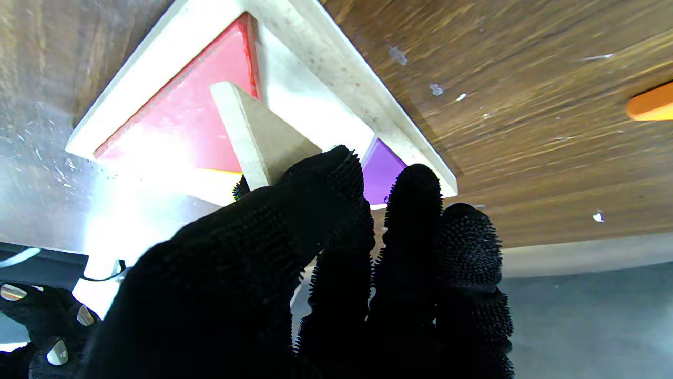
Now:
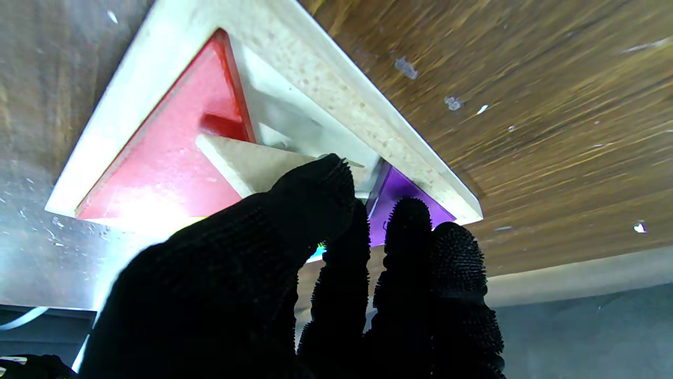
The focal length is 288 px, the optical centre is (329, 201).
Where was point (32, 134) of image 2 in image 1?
[62, 80]
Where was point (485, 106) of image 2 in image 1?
[463, 95]
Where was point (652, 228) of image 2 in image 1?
[609, 218]
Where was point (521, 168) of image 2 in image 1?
[494, 152]
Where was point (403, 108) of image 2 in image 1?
[394, 89]
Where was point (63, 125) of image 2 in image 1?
[93, 74]
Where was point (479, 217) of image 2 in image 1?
[455, 192]
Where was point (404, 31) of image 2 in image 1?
[398, 25]
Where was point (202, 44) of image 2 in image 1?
[229, 23]
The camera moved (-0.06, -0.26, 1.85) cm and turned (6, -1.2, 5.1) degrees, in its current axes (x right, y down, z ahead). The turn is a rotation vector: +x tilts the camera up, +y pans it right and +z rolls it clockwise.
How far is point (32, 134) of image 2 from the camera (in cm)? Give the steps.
Same point in image 1: (62, 80)
Lens distortion: small
Corrected for the turn = (62, 80) rotated by (-6, 1.2, -5.1) degrees = (74, 138)
Disparity in x = 74 - 32 = 42 px
Pixels from centre = 74 - 329 = -255 px
Depth = (focal length · move right - pixels from centre · move ahead) / disparity = (288 · (-0.06) - (-255) · 1.85) / 42 = (-17.28 - (-471.75)) / 42 = 454.47 / 42 = 10.8 cm
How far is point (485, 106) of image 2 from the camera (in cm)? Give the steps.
Same point in image 1: (463, 95)
Lens distortion: small
Corrected for the turn = (463, 95) rotated by (-6, 1.2, -5.1) degrees = (457, 116)
Disparity in x = 457 - 485 = -28 px
Pixels from centre = 457 - 329 = 128 px
Depth = (focal length · move right - pixels from centre · move ahead) / disparity = (288 · (-0.06) - 128 · 1.85) / (-28) = (-17.28 - 236.8) / (-28) = -254.08 / (-28) = 9.1 cm
